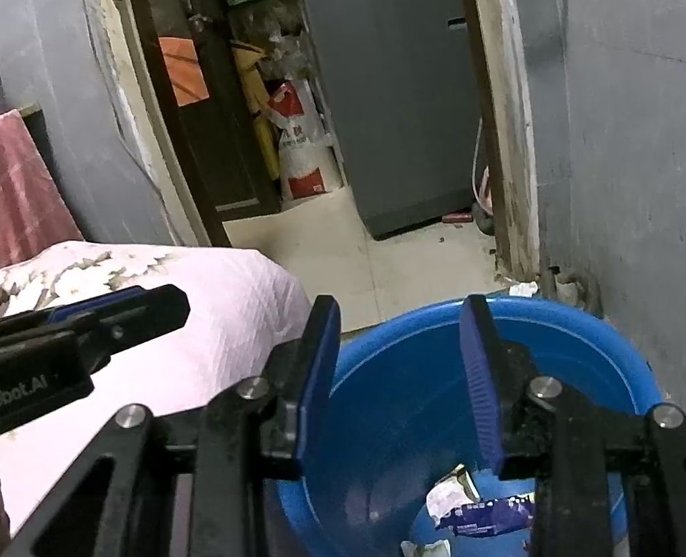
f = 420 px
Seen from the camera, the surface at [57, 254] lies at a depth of 18 inches.
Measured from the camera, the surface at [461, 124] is 42 inches away.
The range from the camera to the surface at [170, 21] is 49 inches.
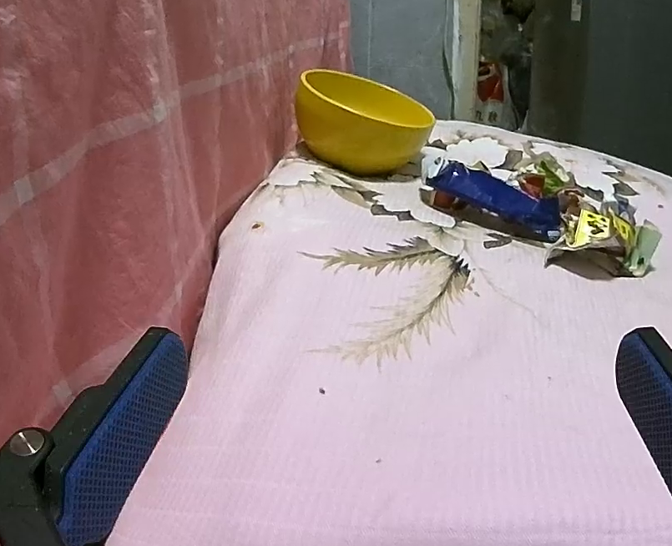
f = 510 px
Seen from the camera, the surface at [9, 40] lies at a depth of 6 inches.
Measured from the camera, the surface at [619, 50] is 43 inches away.
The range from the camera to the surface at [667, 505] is 6 inches.
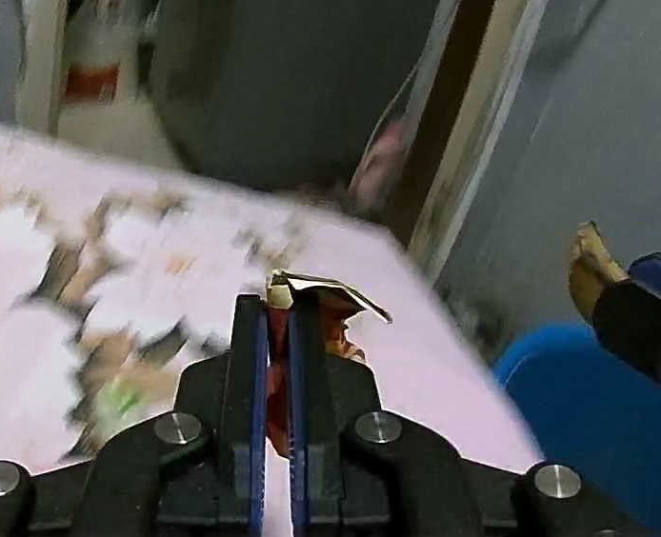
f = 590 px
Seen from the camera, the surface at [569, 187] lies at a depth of 38 inches.
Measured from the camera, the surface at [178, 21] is 50 inches away.
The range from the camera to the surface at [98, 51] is 56 inches.
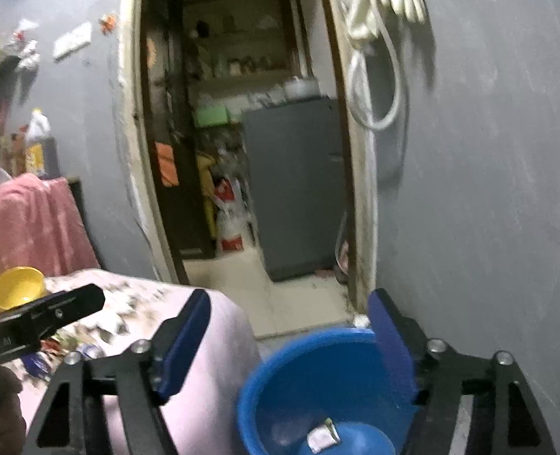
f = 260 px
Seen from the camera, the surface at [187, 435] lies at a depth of 7 inches.
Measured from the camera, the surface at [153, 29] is 45 inches away.
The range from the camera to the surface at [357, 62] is 22 inches.
